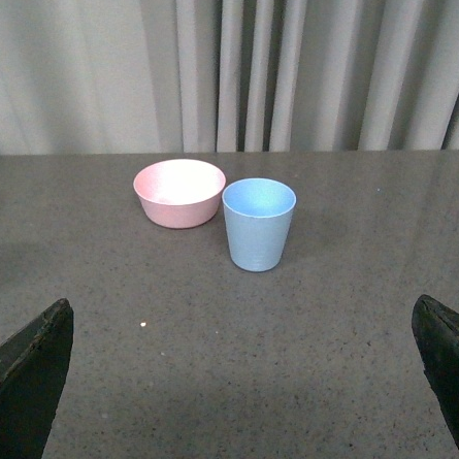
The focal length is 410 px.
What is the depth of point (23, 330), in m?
0.09
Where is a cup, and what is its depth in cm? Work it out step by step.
Pixel: (259, 205)
Opposite edges: (258, 178), (258, 271)
Span in pixels = 271 − 178 = 93 px
Actual span ≈ 10.2 cm
Distance = focal length × actual span / span in pixels = 410 × 10.2 / 93 = 45.0 cm
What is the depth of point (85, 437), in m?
0.30
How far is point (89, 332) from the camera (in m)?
0.38
